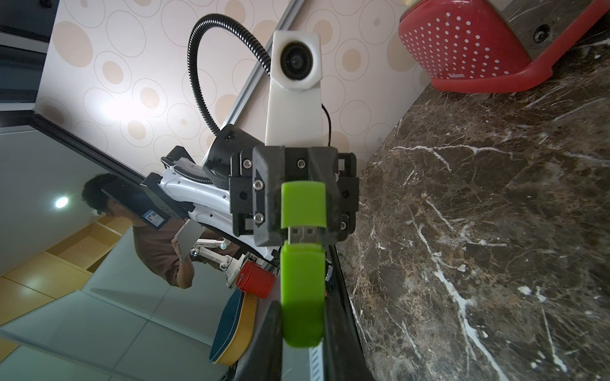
<question>Quick check: how far is the spot at (514, 300) from the metal plug located at (302, 234)?
(1) 12.9 cm (2) 18.5 cm (3) 38.1 cm (4) 26.5 cm</question>
<answer>(4) 26.5 cm</answer>
<question>Quick check: how far is the green cover located at (302, 280) from the spot at (140, 245)?
(1) 235.1 cm (2) 140.9 cm (3) 392.3 cm</question>
<answer>(2) 140.9 cm</answer>
<question>Quick check: how far is the spot at (302, 220) from the spot at (353, 357)?
(1) 4.4 cm (2) 6.8 cm</question>
<answer>(1) 4.4 cm</answer>
<question>Quick check: how far is the spot at (535, 124) from the spot at (415, 42)?
(1) 26.3 cm (2) 13.7 cm (3) 7.1 cm (4) 50.6 cm</question>
<answer>(1) 26.3 cm</answer>
<question>Quick one: depth of the green cover located at (302, 280)?
(1) 4.4 cm (2) 8.6 cm</question>
<answer>(2) 8.6 cm</answer>
